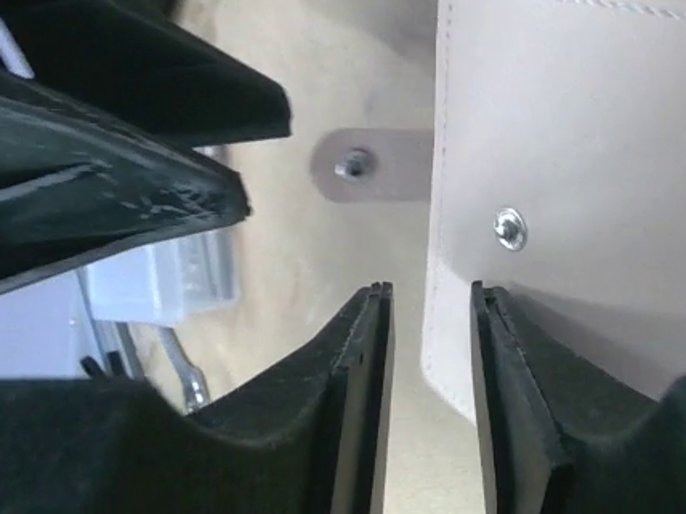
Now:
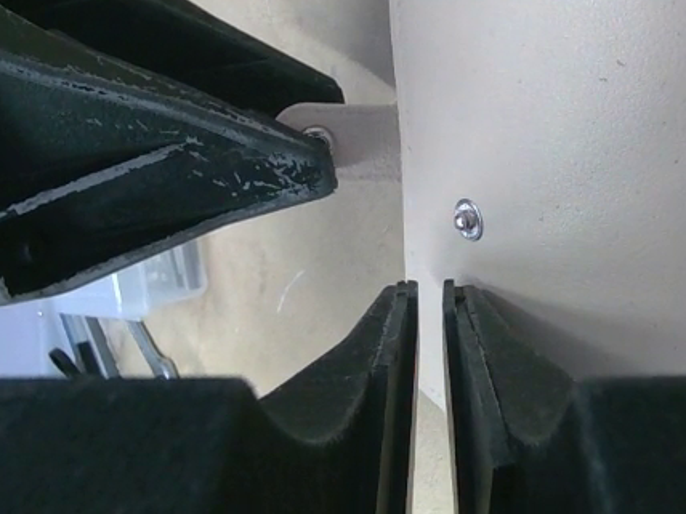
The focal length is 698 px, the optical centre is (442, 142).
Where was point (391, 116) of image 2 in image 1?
[428, 135]
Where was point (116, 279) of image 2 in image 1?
[152, 287]
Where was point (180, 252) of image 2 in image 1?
[216, 263]
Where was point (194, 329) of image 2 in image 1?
[225, 339]
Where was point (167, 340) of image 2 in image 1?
[197, 349]
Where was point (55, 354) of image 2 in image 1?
[86, 361]
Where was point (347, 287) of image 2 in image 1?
hidden
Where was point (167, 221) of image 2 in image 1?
moved
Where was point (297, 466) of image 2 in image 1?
on the gripper
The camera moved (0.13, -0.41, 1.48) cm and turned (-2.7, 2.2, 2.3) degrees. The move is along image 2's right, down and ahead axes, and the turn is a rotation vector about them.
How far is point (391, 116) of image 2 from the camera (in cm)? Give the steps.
Match in image 1: (428, 135)
Lens distortion: small
With the camera's turn undone = (428, 135) rotated by (2.7, -2.2, -2.3) degrees = (400, 103)
Parallax in y = 103 − 116 = -13 px
Pixels from centre = 103 − 142 = -39 px
Depth = (focal length × move down − pixels from centre × move ahead) ÷ parallax = (698 × (-0.41) − (-39) × 1.48) ÷ (-13) = (-286.18 − (-57.72)) ÷ (-13) = -228.46 ÷ (-13) = 17.6 cm
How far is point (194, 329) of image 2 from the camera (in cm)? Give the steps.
Match in image 1: (225, 339)
Lens distortion: small
With the camera's turn undone = (225, 339) rotated by (2.7, -2.2, -2.3) degrees = (206, 315)
Parallax in y = 315 − 329 = -14 px
Pixels from centre = 315 − 142 = 173 px
Depth = (focal length × move down − pixels from centre × move ahead) ÷ parallax = (698 × (-0.41) − 173 × 1.48) ÷ (-14) = (-286.18 − 256.04) ÷ (-14) = -542.22 ÷ (-14) = 38.7 cm
